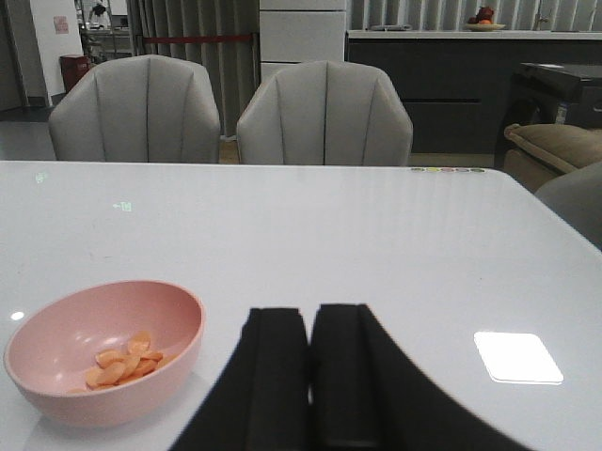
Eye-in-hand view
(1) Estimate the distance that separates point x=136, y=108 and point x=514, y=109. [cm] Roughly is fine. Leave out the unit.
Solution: 154
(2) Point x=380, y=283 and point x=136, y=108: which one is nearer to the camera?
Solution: point x=380, y=283
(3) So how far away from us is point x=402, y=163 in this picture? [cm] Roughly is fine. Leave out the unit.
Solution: 122
